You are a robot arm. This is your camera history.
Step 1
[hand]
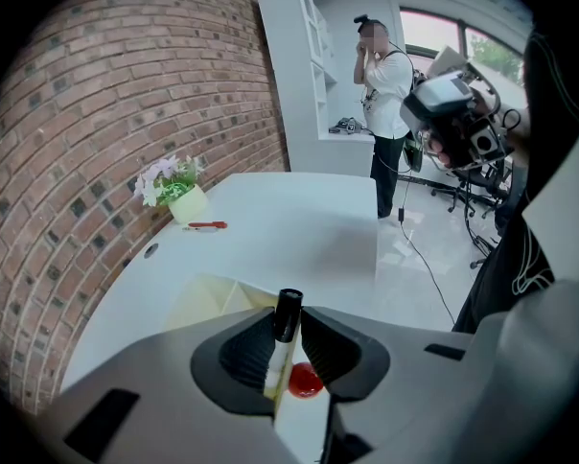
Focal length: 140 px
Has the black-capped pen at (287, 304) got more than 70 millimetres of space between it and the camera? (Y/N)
Y.

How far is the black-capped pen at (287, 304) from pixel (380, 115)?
About 1190 millimetres.

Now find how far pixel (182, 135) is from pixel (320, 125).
Roughly 850 millimetres.

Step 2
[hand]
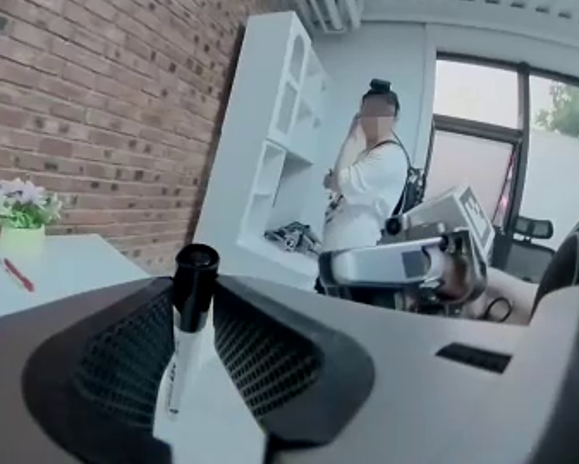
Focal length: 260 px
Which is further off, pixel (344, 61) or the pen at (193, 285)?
Farther: pixel (344, 61)

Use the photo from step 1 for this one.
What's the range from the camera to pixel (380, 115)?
Estimated at 710 millimetres.

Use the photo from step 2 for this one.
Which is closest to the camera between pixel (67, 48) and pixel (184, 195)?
Pixel (67, 48) is the nearer one.

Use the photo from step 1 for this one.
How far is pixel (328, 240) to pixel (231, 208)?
My estimate is 283 millimetres.

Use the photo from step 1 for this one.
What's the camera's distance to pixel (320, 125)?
About 859 millimetres.

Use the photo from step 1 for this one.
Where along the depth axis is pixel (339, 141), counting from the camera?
It's about 819 millimetres away.

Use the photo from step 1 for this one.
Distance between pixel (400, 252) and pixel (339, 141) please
Just about 980 millimetres.

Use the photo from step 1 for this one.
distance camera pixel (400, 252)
Maybe 1016 millimetres.

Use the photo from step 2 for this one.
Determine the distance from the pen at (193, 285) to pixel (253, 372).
Around 41 millimetres, point to point.

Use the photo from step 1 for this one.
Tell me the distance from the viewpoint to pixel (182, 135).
403 millimetres.

